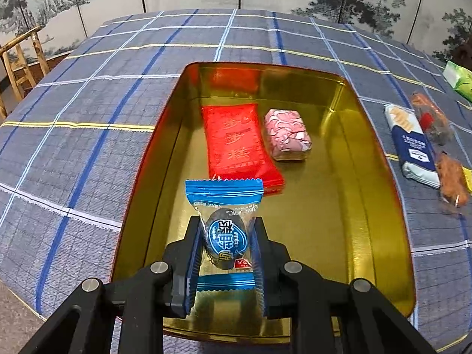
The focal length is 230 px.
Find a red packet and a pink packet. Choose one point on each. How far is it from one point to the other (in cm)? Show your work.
Red packet: pixel (234, 143), depth ≈ 20.2 cm
Pink packet: pixel (288, 133), depth ≈ 19.4 cm
Gap in the image plane ≈ 4.8 cm
Depth gap = 20.2 − 19.4 = 0.8 cm
Straight-line distance = √(gap in the image plane² + depth gap²) = √(4.8² + 0.8²) = 4.9 cm
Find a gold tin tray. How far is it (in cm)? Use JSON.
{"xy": [375, 210], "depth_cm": 15.5}
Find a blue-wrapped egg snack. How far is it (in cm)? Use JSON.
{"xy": [225, 210], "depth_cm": 11.3}
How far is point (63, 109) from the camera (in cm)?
27.1
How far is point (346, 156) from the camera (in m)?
0.210
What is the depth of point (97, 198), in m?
0.184
